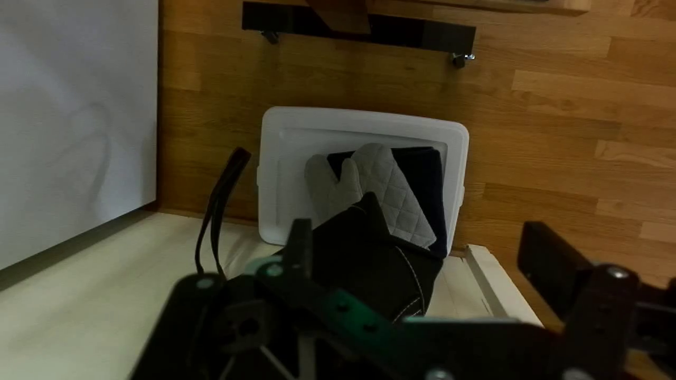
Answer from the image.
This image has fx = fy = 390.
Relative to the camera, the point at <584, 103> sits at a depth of 93.9 cm.
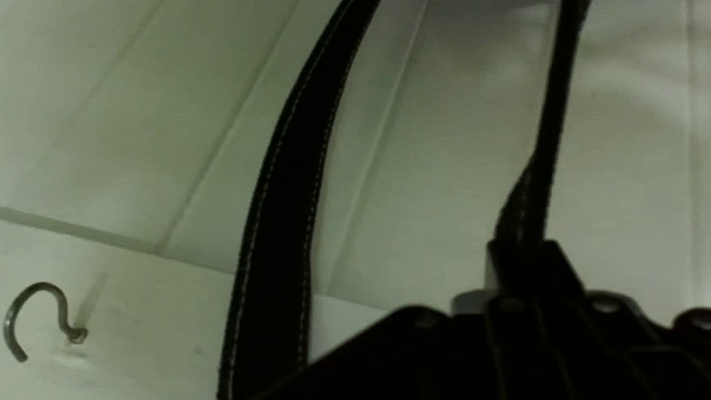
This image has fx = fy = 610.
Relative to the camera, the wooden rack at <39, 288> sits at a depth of 26.3 cm.
